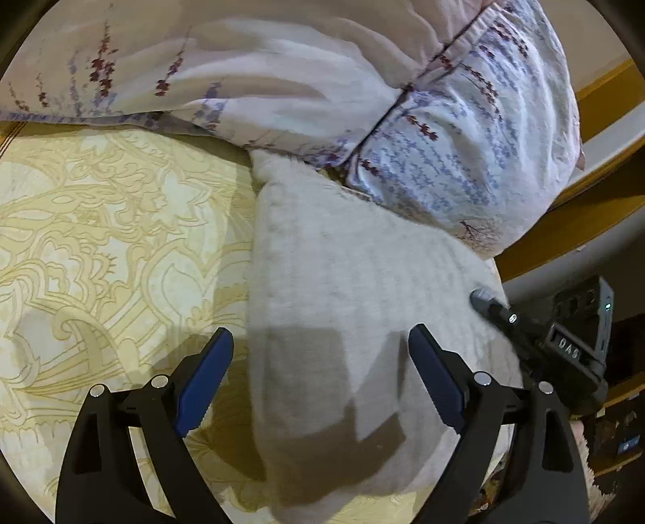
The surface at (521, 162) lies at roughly 19.8 cm from the camera.
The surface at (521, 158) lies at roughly 19.5 cm from the camera.
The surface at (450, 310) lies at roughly 14.7 cm from the camera.
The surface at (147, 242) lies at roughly 11.3 cm from the camera.
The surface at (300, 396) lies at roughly 9.1 cm from the camera.
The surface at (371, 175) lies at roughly 21.9 cm from the camera.
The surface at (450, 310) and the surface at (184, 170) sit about 19.9 cm from each other.
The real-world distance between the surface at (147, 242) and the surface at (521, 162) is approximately 35.1 cm.
